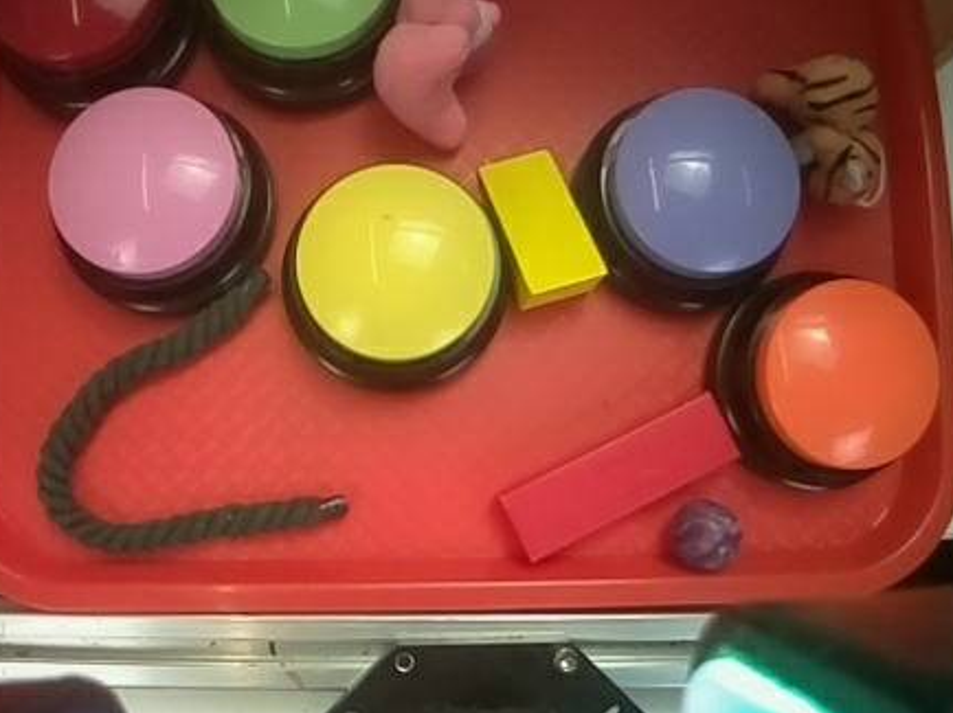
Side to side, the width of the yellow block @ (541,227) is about 3.1 centimeters.
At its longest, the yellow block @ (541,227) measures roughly 5.9 centimeters.
